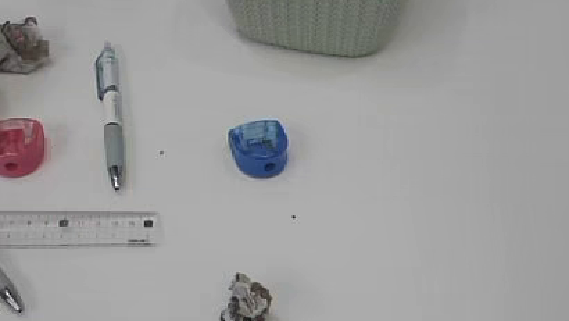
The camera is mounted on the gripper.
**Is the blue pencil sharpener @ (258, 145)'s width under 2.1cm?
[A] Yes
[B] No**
B

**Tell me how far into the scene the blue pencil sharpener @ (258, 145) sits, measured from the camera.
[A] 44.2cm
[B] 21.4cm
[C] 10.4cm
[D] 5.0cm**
A

